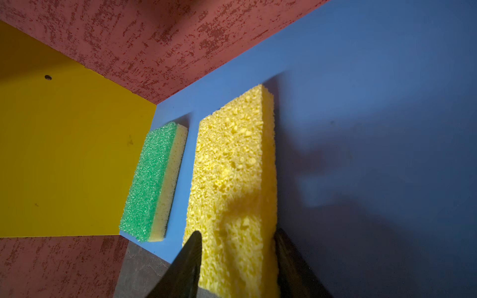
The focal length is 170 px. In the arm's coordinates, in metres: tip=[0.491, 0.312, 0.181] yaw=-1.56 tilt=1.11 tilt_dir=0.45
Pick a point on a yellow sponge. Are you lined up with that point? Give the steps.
Yellow sponge: pixel (232, 167)
Where the gripper would land if lowered vertically: (233, 240)
Offset right in the image ~ 0.004 m
Offset up in the image ~ 0.038 m
Image right, in the arm's axes = (cos(yaw), sin(yaw)) = (cos(-1.56), sin(-1.56)) = (0.011, -1.000)
Image up, in the arm's axes = (-sin(yaw), cos(yaw)) = (1.000, 0.011)
Move = offset right * image right + offset up * image up = 0.004 * (0.011, -1.000) + 0.038 * (1.000, 0.011) = (0.038, -0.004) m
New position = tip + move = (0.491, 0.312) + (0.038, -0.004) = (0.529, 0.308) m
Length of the move = sqrt(0.038**2 + (-0.004)**2) = 0.038 m
Lined up (within 0.02 m)? 0.038 >= 0.02, so no
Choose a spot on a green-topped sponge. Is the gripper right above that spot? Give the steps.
Green-topped sponge: pixel (152, 180)
Where the gripper would land if lowered vertically: (233, 240)
Offset right in the image ~ -0.110 m
Offset up in the image ~ 0.052 m
Image right, in the arm's axes = (cos(yaw), sin(yaw)) = (cos(-1.56), sin(-1.56)) = (0.011, -1.000)
Image up, in the arm's axes = (-sin(yaw), cos(yaw)) = (1.000, 0.011)
Move = offset right * image right + offset up * image up = -0.110 * (0.011, -1.000) + 0.052 * (1.000, 0.011) = (0.051, 0.111) m
New position = tip + move = (0.491, 0.312) + (0.051, 0.111) = (0.542, 0.423) m
Length of the move = sqrt(0.051**2 + 0.111**2) = 0.122 m
Lined up (within 0.02 m)? 0.122 >= 0.02, so no
